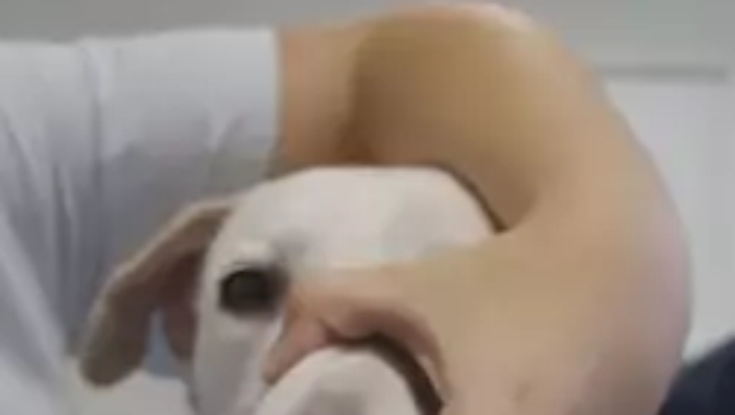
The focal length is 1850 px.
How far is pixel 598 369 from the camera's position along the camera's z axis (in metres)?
0.54

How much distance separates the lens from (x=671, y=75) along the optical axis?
2063 mm

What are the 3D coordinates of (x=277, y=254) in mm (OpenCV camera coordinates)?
(-39, 20, 795)

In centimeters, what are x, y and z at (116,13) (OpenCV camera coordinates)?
(-29, -22, 211)

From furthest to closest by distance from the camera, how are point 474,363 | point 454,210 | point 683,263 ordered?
point 454,210, point 683,263, point 474,363

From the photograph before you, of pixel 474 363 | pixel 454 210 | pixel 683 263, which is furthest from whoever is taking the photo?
pixel 454 210

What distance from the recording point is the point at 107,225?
83cm

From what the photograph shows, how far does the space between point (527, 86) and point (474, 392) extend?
20 centimetres

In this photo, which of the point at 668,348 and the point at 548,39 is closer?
the point at 668,348

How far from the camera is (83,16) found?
211 centimetres

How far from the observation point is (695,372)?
108cm

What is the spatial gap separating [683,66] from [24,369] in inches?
55.0

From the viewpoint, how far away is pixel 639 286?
1.89 feet

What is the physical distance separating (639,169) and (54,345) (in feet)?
0.97

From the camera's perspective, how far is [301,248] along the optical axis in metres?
0.78

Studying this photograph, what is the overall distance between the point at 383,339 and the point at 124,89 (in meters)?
0.26

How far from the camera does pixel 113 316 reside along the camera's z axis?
0.87 meters

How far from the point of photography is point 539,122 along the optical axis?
0.67m

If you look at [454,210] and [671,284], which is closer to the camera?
[671,284]

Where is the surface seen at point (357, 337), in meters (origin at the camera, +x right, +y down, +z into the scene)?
(0.00, 0.04, 0.55)

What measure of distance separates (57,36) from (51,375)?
1.37 m

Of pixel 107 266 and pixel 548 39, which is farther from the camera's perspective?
pixel 107 266

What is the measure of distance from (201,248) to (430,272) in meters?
0.32
